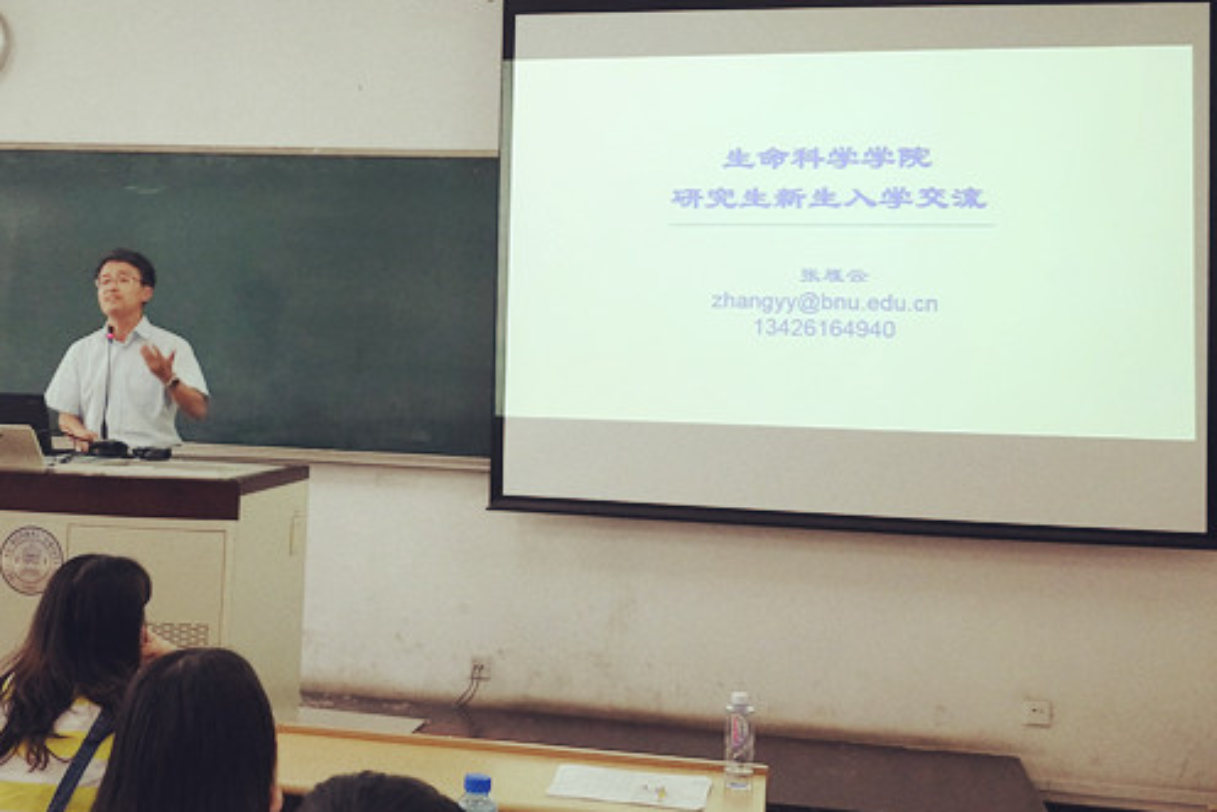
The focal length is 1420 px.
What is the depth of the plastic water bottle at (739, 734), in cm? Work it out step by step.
Edge pixels: (739, 691), (739, 789)
Actual span: about 21.8 cm
Apparent span = 789 - 691 = 98 px
Distance from the camera = focal length * actual span / apparent span = 1420 * 21.8 / 98 = 315.9 cm
